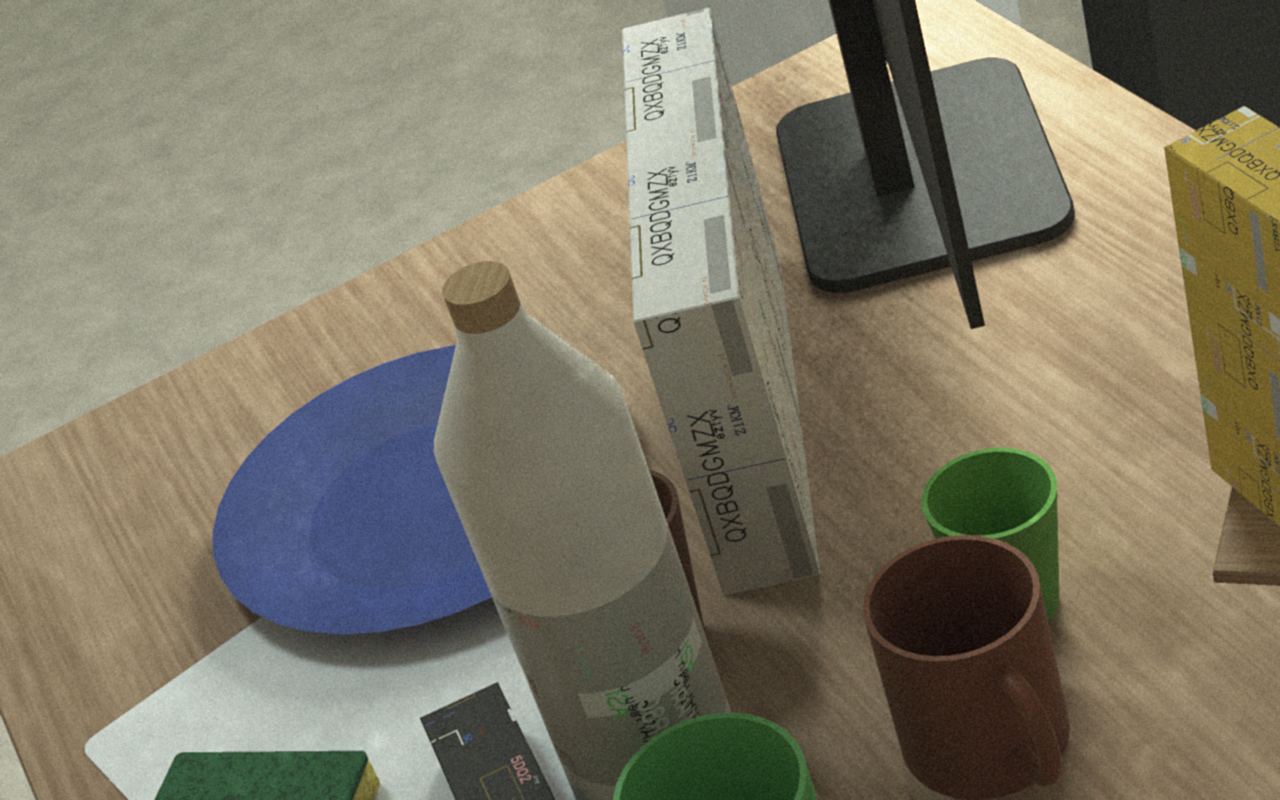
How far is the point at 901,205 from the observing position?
1492 millimetres

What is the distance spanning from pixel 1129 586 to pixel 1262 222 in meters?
0.29

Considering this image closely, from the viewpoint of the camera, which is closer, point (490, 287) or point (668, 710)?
point (490, 287)

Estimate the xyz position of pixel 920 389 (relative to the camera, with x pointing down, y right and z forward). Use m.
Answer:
(-0.006, 0.163, 1.360)

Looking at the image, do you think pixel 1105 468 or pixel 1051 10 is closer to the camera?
pixel 1105 468

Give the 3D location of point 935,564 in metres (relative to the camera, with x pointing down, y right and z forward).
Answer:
(0.079, 0.142, 1.123)

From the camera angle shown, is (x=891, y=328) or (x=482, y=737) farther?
(x=891, y=328)

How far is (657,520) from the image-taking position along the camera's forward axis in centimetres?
106.2

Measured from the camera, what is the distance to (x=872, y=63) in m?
1.45

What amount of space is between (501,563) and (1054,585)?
0.30m

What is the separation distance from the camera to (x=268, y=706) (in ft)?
4.24

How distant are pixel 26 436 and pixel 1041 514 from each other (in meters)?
2.18

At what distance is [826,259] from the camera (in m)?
1.47

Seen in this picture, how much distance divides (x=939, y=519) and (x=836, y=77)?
1.815ft

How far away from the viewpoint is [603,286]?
5.007 feet

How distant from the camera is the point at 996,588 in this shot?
112.5 centimetres

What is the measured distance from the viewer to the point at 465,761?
1.17 metres
